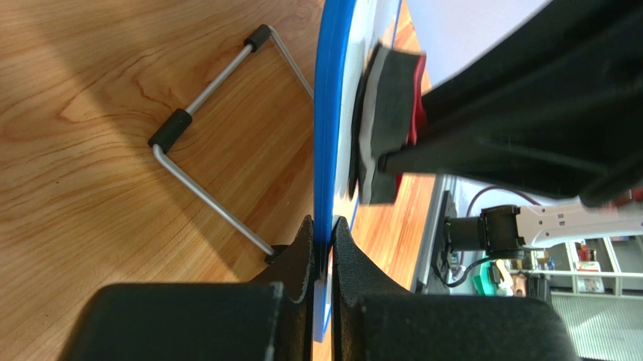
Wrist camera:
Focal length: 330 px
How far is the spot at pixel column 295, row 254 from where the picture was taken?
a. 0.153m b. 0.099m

b. 0.099m

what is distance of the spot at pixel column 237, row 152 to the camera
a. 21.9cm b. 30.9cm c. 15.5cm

a. 21.9cm

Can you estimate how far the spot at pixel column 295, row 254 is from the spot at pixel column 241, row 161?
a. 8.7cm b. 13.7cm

b. 13.7cm

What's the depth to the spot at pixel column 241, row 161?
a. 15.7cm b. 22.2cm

b. 22.2cm

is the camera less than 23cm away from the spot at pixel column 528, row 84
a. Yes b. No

a. Yes

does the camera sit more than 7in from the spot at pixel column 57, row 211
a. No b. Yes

a. No

